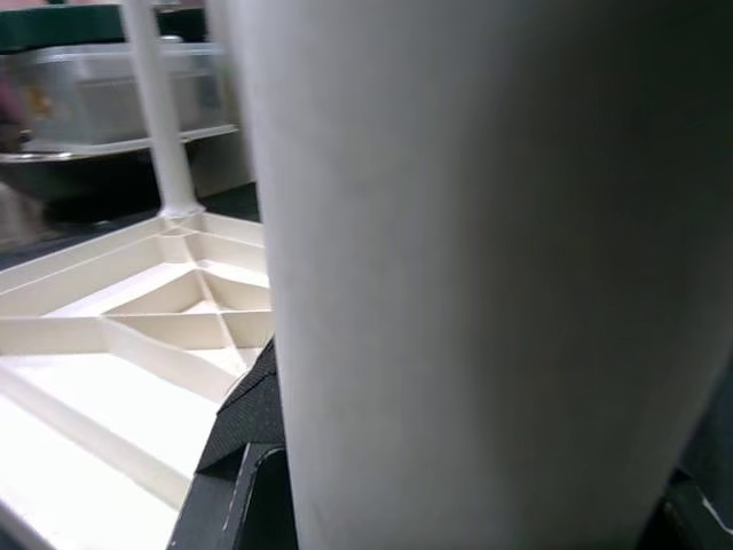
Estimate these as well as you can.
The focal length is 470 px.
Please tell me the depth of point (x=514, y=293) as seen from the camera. Point (x=514, y=293) sits about 1.7 inches away.
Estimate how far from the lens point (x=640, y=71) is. Close to 1.4 inches.
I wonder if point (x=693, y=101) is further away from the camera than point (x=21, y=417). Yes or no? No
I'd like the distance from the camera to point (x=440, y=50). 1.5 inches or so.
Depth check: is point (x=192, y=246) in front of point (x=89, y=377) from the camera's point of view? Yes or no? No
